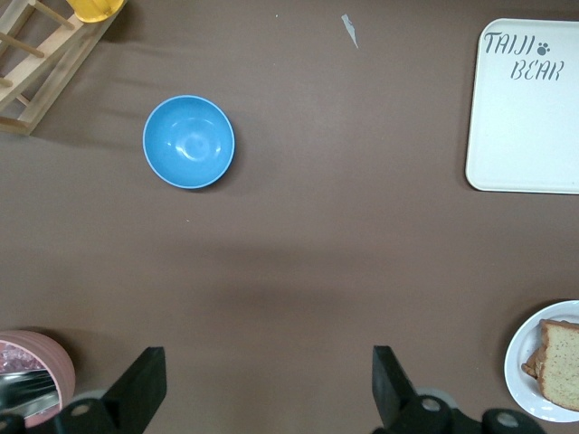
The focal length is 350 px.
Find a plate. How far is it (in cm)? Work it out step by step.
Position in the image: (523, 144)
Endpoints: (521, 192), (528, 20)
Size in the image = √((528 - 521)² + (192 - 20)²) = 172 px
Real size ≈ 26.3 cm
Distance = focal length · real size / size in the image = 350 · 26.3 / 172 = 53.5 cm
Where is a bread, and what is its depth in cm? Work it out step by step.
Position in the image: (554, 363)
Endpoints: (550, 320), (550, 400)
Size in the image = 400 - 320 = 80 px
Real size ≈ 13.4 cm
Distance = focal length · real size / size in the image = 350 · 13.4 / 80 = 58.6 cm
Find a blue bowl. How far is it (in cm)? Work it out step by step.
Position in the image: (187, 135)
Endpoints: (188, 95), (188, 188)
Size in the image = 188 - 95 = 93 px
Real size ≈ 13.7 cm
Distance = focal length · real size / size in the image = 350 · 13.7 / 93 = 51.6 cm
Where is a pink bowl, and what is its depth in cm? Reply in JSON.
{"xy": [45, 348], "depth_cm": 53.6}
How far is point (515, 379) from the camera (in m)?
0.60
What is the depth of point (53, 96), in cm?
53.8
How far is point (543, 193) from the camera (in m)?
0.58
